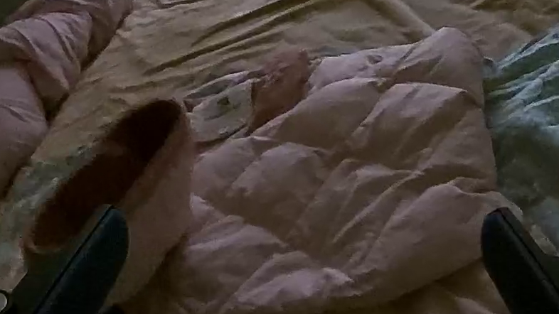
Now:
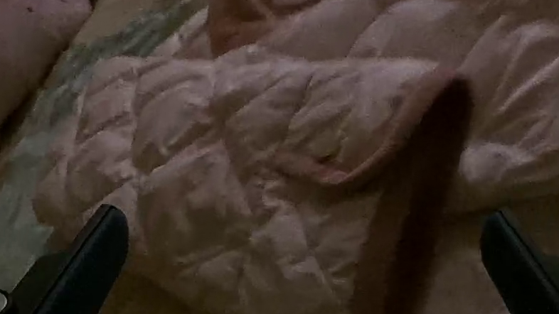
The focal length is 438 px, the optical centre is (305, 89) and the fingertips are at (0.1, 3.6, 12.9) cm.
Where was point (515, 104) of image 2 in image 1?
[345, 236]
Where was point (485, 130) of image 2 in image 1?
[322, 255]
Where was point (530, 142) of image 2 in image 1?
[351, 266]
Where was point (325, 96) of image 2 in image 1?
[211, 229]
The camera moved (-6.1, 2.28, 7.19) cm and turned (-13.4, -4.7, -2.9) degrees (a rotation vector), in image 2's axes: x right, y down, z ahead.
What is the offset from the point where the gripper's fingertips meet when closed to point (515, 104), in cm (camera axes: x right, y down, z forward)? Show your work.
Same point in image 1: (345, 236)
Lens distortion: too large to triangulate
Depth ≈ 19.3 cm
Right of the camera ≈ 10.1 cm
Down from the camera ≈ 0.7 cm
Offset = (right, down, depth) - fingertips = (10.1, 0.7, 19.3) - (0.1, 3.6, 12.9) = (10.0, -2.9, 6.4) cm
Between the fingers? no
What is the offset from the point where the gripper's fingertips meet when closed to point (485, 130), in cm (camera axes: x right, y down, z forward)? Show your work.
Same point in image 1: (322, 255)
Lens distortion: too large to triangulate
Depth ≈ 20.1 cm
Right of the camera ≈ 8.8 cm
Down from the camera ≈ 2.0 cm
Offset = (right, down, depth) - fingertips = (8.8, 2.0, 20.1) - (0.1, 3.6, 12.9) = (8.7, -1.6, 7.2) cm
Between the fingers? no
